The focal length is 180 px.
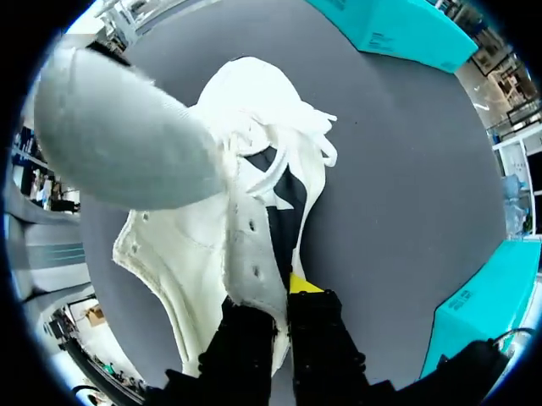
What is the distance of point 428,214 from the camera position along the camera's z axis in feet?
0.56

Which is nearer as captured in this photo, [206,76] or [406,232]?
[406,232]

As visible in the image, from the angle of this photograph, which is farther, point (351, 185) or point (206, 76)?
point (206, 76)

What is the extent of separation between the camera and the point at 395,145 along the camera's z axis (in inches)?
7.00

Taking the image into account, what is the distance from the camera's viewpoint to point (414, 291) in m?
0.17

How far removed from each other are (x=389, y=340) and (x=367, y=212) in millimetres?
189

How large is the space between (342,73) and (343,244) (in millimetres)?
230

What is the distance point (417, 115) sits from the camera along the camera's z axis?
7.01 inches

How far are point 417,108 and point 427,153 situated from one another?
0.251 ft

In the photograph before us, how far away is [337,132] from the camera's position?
0.599 feet

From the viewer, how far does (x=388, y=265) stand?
0.17 meters

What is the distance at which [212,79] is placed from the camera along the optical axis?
0.19 metres

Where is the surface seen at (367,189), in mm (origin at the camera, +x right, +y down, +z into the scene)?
(93, -21, 177)

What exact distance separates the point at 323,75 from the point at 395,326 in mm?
355

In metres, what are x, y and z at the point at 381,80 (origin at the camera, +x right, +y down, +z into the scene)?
(0.147, -0.191, 0.184)

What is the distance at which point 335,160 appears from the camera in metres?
0.18

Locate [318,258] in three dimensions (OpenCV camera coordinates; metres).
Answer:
(0.037, 0.052, 0.176)

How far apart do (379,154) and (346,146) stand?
42 millimetres

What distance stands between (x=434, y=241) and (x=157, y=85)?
0.51m

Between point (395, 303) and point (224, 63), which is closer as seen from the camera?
point (395, 303)

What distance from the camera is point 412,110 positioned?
0.18 metres
